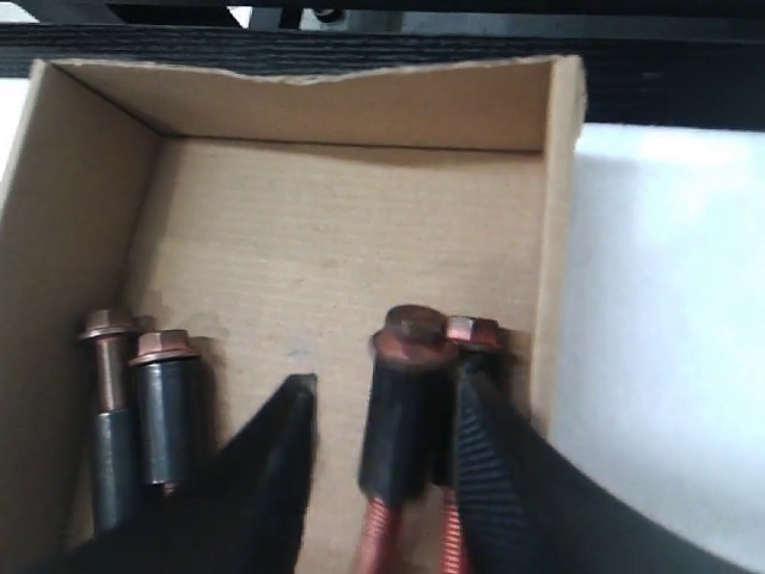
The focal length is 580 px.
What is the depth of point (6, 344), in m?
0.161
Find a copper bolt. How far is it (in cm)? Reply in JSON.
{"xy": [110, 328], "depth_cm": 18.1}
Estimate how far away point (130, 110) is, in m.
0.192
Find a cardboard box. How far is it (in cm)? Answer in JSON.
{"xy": [258, 214], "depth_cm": 19.5}
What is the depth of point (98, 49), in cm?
23.8
